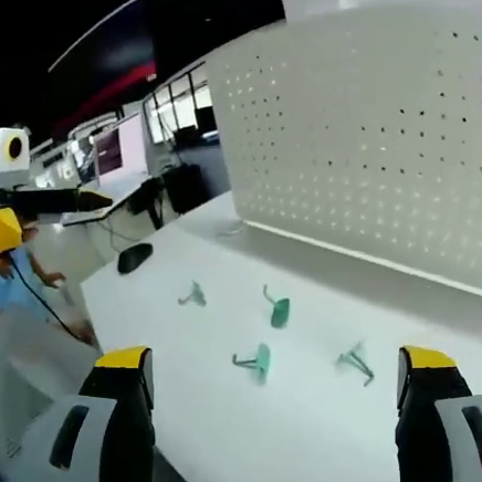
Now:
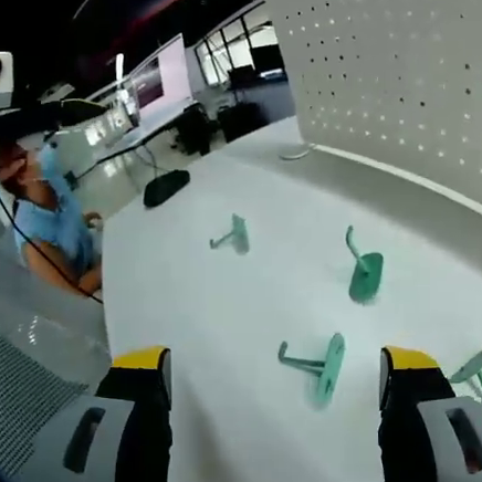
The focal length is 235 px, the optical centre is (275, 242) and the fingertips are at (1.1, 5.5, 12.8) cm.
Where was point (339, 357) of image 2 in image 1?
[267, 356]
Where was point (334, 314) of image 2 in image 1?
[261, 335]
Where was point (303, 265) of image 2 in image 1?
[241, 310]
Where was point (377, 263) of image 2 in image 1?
[286, 305]
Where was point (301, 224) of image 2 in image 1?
[238, 284]
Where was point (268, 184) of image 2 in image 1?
[214, 255]
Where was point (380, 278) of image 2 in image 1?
[288, 313]
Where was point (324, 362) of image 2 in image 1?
[256, 359]
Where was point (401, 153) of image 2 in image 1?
[315, 228]
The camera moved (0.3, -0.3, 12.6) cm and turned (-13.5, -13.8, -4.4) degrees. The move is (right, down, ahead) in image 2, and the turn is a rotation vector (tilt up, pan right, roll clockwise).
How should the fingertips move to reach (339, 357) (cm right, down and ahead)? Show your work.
Match in image 1: (267, 356)
Lens distortion: large, but it has little effect on this depth
Without the rotation = (267, 356) rotated by (13.5, 13.8, 4.4) degrees = (317, 296)
Shift in y = 296 - 357 = -61 px
Pixels from centre = 296 - 242 = 54 px
Depth = (focal length · move down - pixels from centre · move ahead) / shift = (235 · (-0.3) - 54 · 12.6) / (-61) = (-70.5 - 680.4) / (-61) = -750.9 / (-61) = 12.3 cm
Right of the camera ≈ 3.8 cm
Down from the camera ≈ 6.8 cm
Offset = (right, down, depth) - fingertips = (3.8, 6.8, 12.3) - (1.1, 5.5, 12.8) = (2.7, 1.3, -0.5) cm
Between the fingers? maybe
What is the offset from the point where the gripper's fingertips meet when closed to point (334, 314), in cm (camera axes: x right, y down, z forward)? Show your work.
Match in image 1: (261, 335)
Lens distortion: too large to triangulate
Depth ≈ 16.0 cm
Right of the camera ≈ 4.3 cm
Down from the camera ≈ 5.2 cm
Offset = (right, down, depth) - fingertips = (4.3, 5.2, 16.0) - (1.1, 5.5, 12.8) = (3.2, -0.3, 3.2) cm
Between the fingers? no
